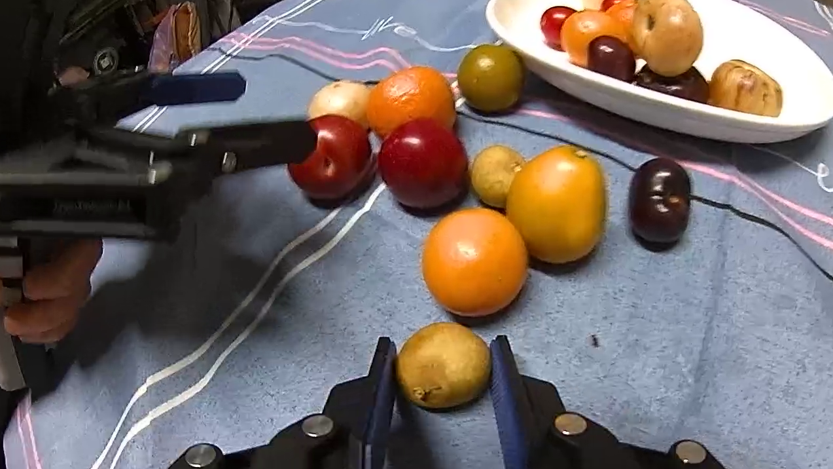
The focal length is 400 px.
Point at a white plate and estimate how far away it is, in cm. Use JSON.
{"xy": [736, 30], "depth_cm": 23.2}
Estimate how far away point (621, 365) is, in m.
0.119
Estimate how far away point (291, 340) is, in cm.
14.4
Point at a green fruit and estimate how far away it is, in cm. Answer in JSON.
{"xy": [489, 71], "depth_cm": 19.4}
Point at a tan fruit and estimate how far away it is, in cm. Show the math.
Position in the image: (445, 364)
Edge pixels: (443, 323), (443, 409)
Size in the image = 409 - 323 = 86 px
Real size: about 2.5 cm
Distance from the camera = focal length * real size / size in the image = 400 * 2.5 / 86 = 11.6 cm
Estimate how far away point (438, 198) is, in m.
0.163
